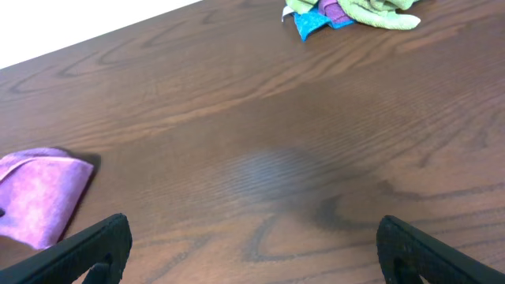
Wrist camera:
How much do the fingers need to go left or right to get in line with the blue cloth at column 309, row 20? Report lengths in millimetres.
101 mm right
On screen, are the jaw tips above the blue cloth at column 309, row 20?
No
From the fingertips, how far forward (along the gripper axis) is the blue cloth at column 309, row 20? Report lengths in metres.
About 0.421 m
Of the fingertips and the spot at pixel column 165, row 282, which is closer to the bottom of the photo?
The spot at pixel column 165, row 282
